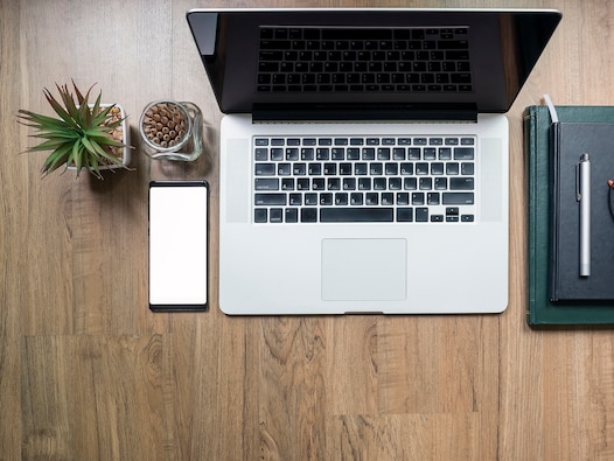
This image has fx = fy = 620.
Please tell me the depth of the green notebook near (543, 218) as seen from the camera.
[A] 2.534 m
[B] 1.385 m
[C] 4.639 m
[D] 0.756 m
[D] 0.756 m
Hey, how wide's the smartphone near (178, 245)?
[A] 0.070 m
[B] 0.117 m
[A] 0.070 m
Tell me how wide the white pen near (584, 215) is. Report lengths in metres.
0.012 m
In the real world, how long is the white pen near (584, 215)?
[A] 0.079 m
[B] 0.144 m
[B] 0.144 m
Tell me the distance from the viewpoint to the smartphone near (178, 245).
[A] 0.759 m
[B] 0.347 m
[A] 0.759 m
